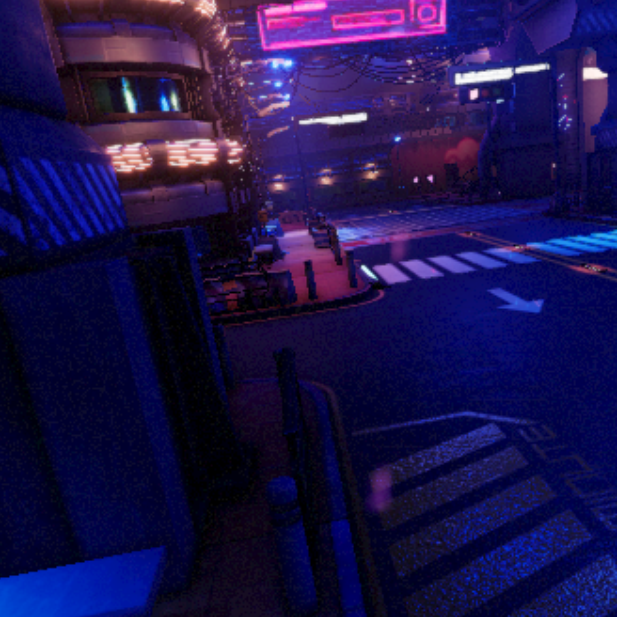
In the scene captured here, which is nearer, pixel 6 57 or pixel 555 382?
pixel 6 57

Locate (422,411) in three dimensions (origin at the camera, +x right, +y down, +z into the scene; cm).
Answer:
(164, 146, 824)

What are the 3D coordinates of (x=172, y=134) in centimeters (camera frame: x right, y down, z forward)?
(-408, -538, 2016)

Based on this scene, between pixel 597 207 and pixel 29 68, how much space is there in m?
24.7

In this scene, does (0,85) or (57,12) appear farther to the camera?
(57,12)

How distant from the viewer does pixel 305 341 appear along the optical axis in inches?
512

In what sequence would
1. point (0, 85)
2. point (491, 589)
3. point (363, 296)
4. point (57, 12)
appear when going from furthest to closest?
1. point (57, 12)
2. point (363, 296)
3. point (0, 85)
4. point (491, 589)

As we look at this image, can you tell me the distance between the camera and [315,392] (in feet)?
30.2

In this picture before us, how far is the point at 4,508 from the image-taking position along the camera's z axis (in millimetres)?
4991

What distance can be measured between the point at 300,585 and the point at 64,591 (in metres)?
1.55

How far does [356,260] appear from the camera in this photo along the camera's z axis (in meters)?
24.0

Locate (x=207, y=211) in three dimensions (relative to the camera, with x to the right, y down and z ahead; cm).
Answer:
(-319, -318, 2124)

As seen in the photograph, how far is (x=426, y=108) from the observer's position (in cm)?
6850

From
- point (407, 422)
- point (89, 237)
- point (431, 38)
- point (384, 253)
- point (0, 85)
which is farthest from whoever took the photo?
point (431, 38)

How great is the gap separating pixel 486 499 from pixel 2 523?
13.9ft

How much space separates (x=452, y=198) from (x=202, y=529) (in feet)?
161

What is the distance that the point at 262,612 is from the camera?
4.55 metres

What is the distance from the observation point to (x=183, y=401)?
21.0ft

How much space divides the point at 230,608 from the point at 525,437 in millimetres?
4011

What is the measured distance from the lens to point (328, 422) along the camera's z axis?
7.96 metres

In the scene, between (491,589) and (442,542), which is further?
(442,542)

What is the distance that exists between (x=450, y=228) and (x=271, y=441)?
24813mm

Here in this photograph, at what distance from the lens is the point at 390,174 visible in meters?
66.2
